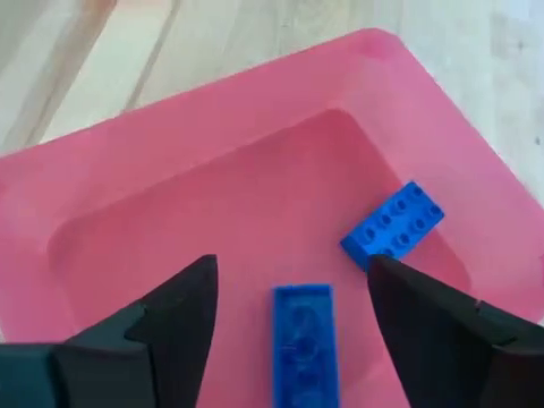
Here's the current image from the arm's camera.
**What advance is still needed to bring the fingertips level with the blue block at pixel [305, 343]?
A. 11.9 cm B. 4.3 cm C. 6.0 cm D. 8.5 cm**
C. 6.0 cm

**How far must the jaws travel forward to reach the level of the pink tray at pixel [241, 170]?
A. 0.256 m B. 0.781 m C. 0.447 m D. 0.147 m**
D. 0.147 m

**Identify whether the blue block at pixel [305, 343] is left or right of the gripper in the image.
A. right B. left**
A. right

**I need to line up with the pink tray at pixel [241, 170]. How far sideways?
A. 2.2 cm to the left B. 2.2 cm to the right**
A. 2.2 cm to the left

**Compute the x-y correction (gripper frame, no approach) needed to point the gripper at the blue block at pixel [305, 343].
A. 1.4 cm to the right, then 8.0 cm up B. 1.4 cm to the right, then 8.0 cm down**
B. 1.4 cm to the right, then 8.0 cm down

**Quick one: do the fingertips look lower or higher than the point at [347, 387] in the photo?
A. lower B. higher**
B. higher

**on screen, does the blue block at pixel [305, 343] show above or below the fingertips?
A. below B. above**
A. below

